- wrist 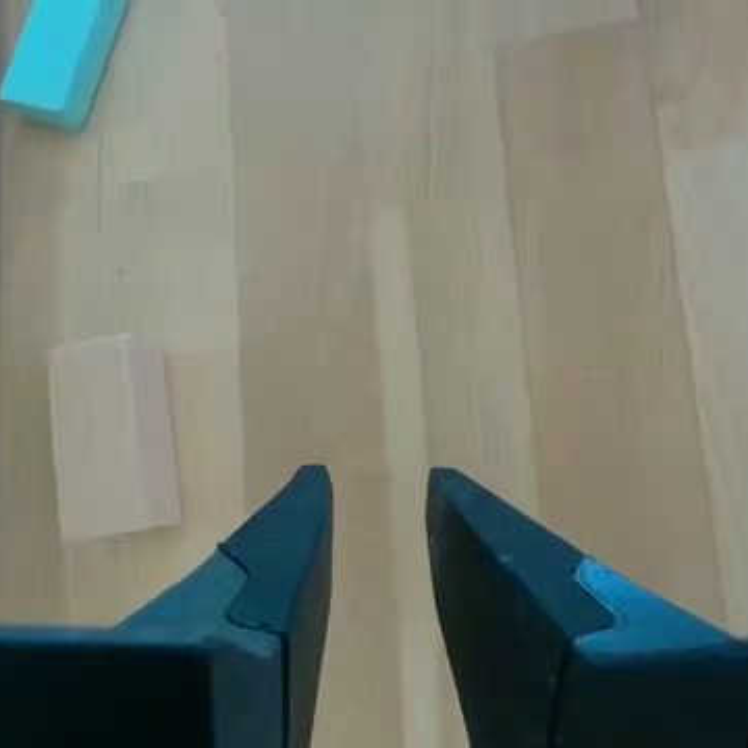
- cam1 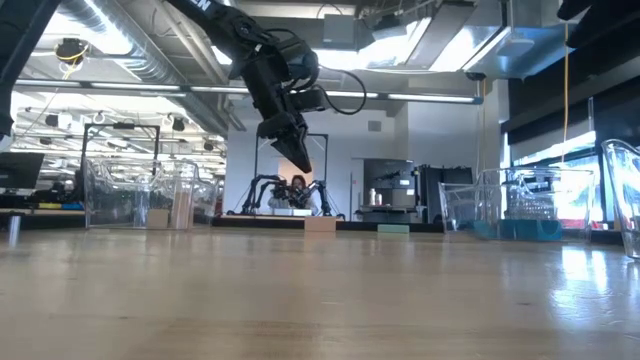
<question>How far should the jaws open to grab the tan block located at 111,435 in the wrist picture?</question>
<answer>about 0.038m</answer>
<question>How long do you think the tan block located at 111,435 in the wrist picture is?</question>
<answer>about 0.058m</answer>
